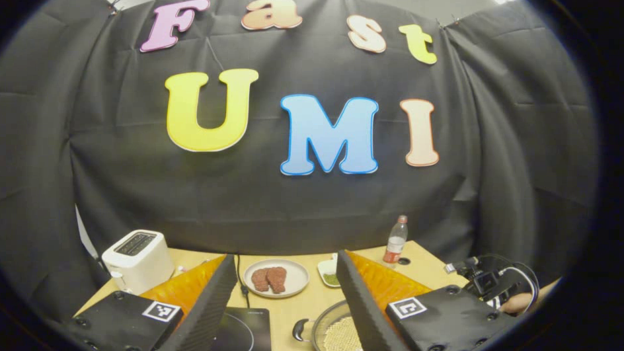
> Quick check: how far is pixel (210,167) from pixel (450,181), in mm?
1073 mm
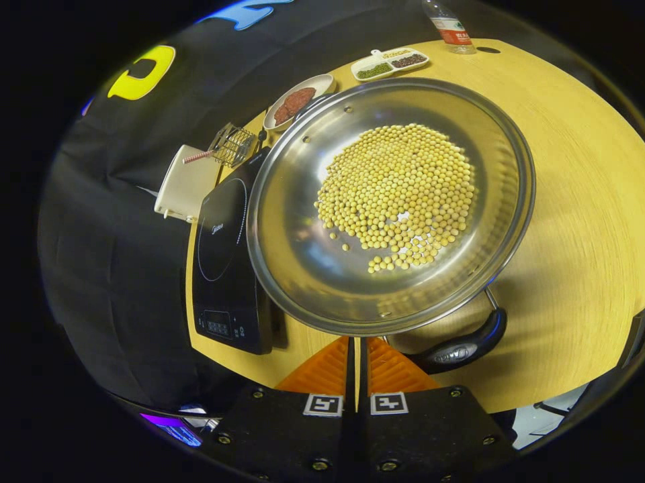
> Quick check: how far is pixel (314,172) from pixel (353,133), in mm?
71 mm
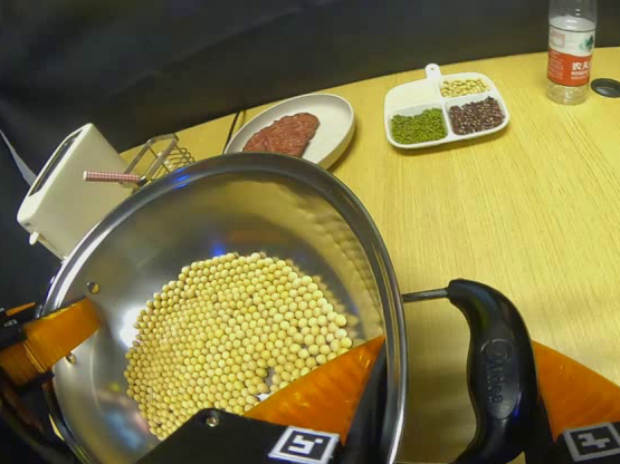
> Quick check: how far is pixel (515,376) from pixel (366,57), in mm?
577 mm
